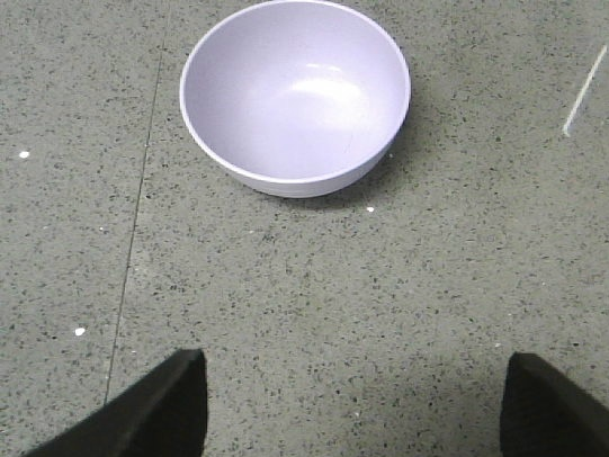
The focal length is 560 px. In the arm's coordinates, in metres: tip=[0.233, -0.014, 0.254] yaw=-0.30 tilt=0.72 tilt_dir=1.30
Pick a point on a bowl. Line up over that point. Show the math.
Bowl: pixel (296, 87)
Going straight down, the gripper lands at: (359, 429)
Gap right in the image ≈ -0.045 m
Gap up in the image ≈ 0.219 m
Image right, in the arm's axes = (cos(yaw), sin(yaw)) = (cos(-0.30), sin(-0.30)) = (0.955, -0.296)
Image up, in the arm's axes = (-sin(yaw), cos(yaw)) = (0.296, 0.955)
Move = gap right × image right + gap up × image up = -0.045 × (0.955, -0.296) + 0.219 × (0.296, 0.955) = (0.022, 0.222) m
Target = tip + move = (0.233, -0.014) + (0.022, 0.222) = (0.255, 0.208) m
Distance to move = √(0.022² + 0.222²) = 0.223 m
Lined up already (within 0.02 m)? 0.223 ≥ 0.02, so no
